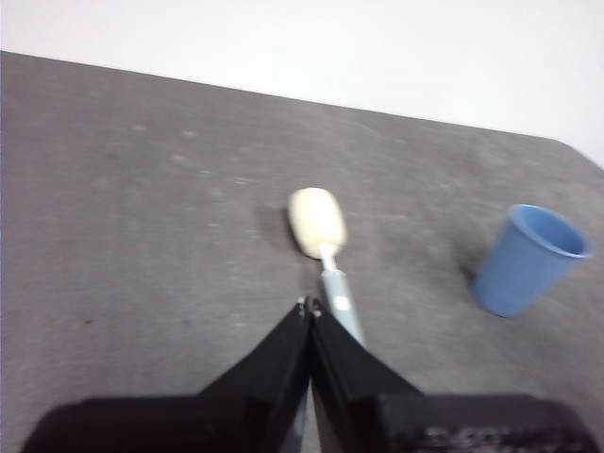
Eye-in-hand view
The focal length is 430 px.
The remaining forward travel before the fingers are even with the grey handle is 259 millimeters.
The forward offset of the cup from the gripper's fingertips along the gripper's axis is 266 millimeters.
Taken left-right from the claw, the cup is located 222 millimeters right.
